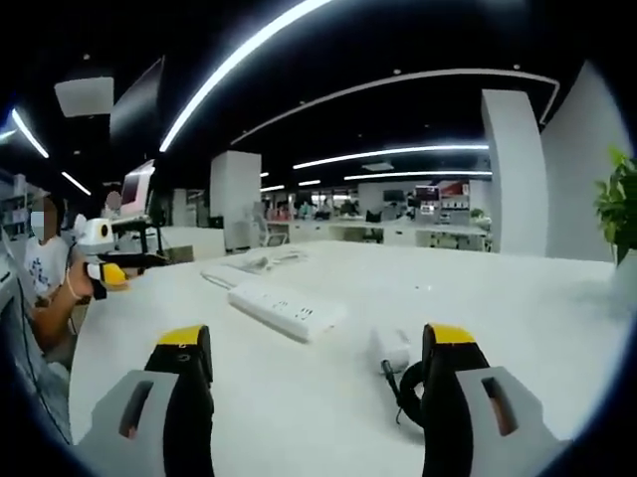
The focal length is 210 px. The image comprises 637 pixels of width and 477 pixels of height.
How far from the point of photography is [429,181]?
14.940ft

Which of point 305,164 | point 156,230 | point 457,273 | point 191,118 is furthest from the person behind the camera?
point 305,164

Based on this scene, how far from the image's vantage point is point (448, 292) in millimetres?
364

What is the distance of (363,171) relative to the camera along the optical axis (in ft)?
16.430

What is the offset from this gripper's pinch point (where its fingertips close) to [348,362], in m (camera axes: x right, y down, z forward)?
(0.024, 0.083, 0.074)

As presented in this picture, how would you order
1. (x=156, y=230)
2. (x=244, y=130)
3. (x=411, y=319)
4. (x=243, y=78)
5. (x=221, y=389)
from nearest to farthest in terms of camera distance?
(x=221, y=389), (x=411, y=319), (x=156, y=230), (x=243, y=78), (x=244, y=130)

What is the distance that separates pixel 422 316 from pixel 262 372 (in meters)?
0.246

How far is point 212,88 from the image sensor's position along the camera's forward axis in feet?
6.484

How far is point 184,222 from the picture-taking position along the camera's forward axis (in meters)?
4.667

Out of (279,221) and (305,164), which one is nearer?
(279,221)

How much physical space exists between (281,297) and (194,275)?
360mm

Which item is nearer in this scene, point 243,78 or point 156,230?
point 156,230

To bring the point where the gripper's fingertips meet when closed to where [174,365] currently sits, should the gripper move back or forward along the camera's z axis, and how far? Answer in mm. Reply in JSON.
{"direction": "back", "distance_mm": 68}

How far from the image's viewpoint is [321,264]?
66.7cm

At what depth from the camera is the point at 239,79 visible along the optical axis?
2.221 m

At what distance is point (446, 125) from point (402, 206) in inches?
86.21

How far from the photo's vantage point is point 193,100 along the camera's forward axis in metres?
2.149

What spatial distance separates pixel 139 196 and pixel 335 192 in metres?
4.791

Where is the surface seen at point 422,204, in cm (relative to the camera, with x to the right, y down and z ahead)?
(247.2, -78.4, 445.9)

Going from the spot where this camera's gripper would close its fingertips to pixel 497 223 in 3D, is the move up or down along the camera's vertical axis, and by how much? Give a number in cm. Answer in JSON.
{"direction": "up", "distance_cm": 22.8}

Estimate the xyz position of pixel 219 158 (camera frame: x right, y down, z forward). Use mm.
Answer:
(-2378, -1934, 4490)

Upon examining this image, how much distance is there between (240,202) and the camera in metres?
4.559

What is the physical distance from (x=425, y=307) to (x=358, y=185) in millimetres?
5054

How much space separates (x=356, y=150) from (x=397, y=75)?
266.2cm

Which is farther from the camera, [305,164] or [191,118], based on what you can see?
[305,164]

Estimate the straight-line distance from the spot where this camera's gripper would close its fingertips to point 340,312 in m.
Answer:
0.186

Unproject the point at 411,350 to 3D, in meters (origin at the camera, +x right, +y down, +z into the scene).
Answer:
(0.111, 0.133, 0.204)
